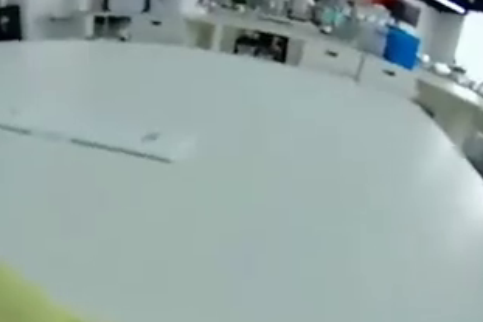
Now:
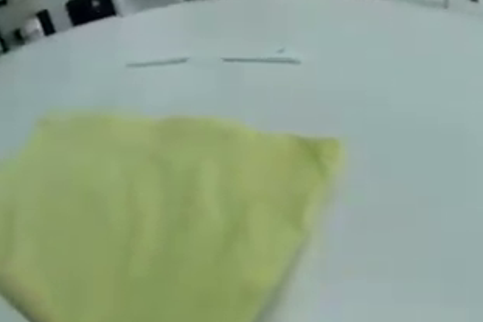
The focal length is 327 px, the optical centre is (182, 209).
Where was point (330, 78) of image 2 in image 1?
[206, 198]
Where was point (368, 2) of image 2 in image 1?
[276, 69]
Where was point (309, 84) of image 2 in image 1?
[173, 208]
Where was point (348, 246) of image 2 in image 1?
out of view
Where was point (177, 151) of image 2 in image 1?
out of view
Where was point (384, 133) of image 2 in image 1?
out of view
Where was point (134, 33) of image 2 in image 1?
[7, 71]
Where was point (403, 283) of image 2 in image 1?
out of view
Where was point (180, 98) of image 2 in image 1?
out of view
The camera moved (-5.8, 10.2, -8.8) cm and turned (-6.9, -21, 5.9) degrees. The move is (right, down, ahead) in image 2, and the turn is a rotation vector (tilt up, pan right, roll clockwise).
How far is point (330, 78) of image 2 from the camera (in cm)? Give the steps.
Match in image 1: (206, 198)
Lens distortion: too large to triangulate
Depth by eye: about 32.2 cm
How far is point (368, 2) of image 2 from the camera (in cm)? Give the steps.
Match in image 1: (276, 69)
Lens distortion: too large to triangulate
Depth by eye: about 60.9 cm
